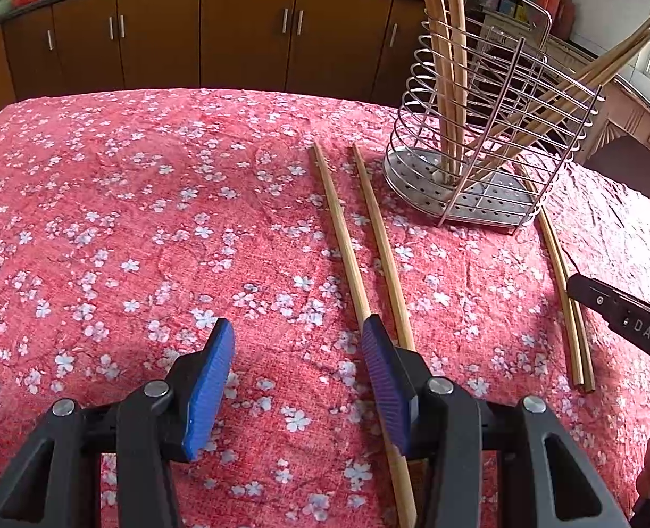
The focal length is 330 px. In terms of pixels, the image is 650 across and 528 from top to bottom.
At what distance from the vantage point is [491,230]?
0.760ft

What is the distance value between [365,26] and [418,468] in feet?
4.558

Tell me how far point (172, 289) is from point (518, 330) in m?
0.202

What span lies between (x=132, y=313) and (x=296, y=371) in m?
0.085

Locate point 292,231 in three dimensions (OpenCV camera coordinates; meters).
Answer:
(-0.019, -0.019, 0.194)

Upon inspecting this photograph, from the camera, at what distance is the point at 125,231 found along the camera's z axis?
0.170m

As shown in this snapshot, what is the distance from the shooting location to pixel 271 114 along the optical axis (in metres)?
0.281

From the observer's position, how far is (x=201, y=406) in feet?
0.251

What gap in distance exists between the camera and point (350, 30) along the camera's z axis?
106.3 centimetres

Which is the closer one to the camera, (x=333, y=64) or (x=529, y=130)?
(x=529, y=130)

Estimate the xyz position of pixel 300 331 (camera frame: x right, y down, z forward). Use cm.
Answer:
(-1.1, 3.2, 15.5)

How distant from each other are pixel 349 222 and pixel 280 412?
0.410ft

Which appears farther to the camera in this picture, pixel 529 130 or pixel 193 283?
pixel 529 130

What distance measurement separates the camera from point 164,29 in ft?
3.172

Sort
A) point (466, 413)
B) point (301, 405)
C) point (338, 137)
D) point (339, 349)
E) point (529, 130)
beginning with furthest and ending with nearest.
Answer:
1. point (338, 137)
2. point (529, 130)
3. point (339, 349)
4. point (301, 405)
5. point (466, 413)

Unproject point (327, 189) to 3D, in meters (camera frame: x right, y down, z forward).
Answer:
(0.002, -0.050, 0.217)

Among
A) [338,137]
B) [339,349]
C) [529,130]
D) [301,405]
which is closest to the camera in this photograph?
[301,405]

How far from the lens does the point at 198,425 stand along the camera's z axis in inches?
2.78

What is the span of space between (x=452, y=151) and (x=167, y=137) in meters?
0.226

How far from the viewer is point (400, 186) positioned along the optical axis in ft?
0.740

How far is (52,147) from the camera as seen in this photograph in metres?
0.208

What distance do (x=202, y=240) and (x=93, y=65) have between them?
1.555m

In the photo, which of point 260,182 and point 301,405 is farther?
point 260,182
